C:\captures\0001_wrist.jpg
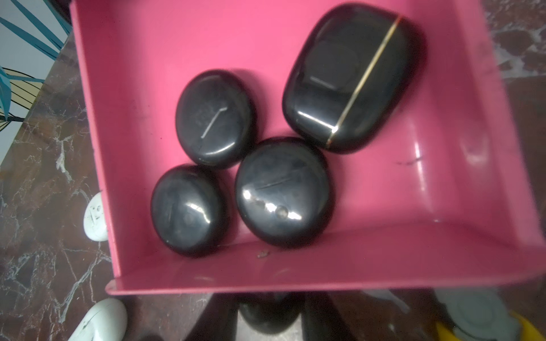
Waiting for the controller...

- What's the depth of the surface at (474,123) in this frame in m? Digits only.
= 0.061
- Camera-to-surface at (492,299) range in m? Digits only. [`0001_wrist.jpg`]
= 0.083
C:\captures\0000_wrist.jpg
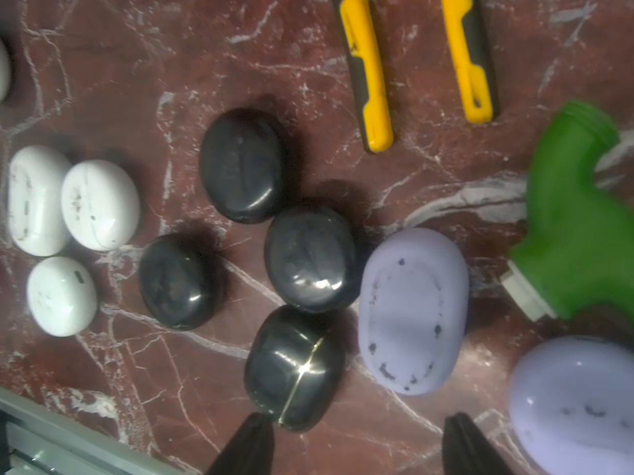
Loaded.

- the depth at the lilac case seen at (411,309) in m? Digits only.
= 0.123
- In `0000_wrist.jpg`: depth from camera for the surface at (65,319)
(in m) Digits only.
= 0.239
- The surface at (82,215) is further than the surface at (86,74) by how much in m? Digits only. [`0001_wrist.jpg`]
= 0.127
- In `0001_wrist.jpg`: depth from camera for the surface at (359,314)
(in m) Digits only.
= 0.112
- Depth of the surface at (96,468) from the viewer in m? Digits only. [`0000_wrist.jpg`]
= 0.284
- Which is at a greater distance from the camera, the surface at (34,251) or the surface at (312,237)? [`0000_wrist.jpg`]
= surface at (34,251)
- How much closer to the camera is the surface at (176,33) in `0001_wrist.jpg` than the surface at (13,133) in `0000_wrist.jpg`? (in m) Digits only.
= 0.145
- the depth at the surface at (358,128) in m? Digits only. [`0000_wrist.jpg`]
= 0.149
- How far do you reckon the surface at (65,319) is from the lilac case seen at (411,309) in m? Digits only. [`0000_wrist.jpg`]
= 0.227
